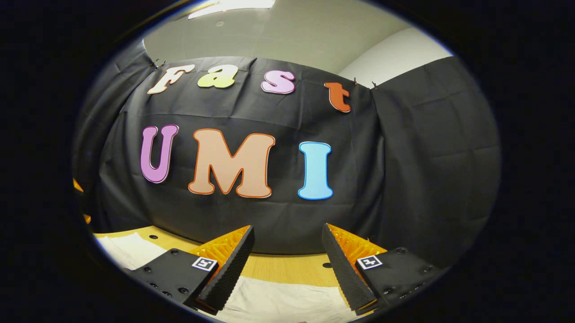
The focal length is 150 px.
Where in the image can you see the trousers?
(279,305)

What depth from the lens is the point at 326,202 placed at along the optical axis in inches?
24.24

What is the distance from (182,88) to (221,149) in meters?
0.55

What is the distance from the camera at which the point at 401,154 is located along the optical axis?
637 mm

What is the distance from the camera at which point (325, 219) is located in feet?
1.97

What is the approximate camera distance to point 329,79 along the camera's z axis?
0.77 meters

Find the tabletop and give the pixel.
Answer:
(287, 267)

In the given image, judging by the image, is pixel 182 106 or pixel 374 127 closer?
pixel 182 106

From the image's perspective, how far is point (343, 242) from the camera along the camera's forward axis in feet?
0.35

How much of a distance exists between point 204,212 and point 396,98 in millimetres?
1331

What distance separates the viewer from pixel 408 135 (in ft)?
1.95

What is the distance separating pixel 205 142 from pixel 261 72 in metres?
0.57

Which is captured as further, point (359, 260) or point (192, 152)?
point (192, 152)

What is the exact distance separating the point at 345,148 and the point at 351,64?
1.70 metres

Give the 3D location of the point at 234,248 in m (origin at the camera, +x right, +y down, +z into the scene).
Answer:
(-0.046, 0.082, 0.097)

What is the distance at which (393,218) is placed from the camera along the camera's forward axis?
596 millimetres

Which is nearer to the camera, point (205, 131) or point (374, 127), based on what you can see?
point (205, 131)

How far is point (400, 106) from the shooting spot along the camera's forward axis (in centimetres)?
64.0

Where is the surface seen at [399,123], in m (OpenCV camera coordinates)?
(0.691, -0.292, 0.654)
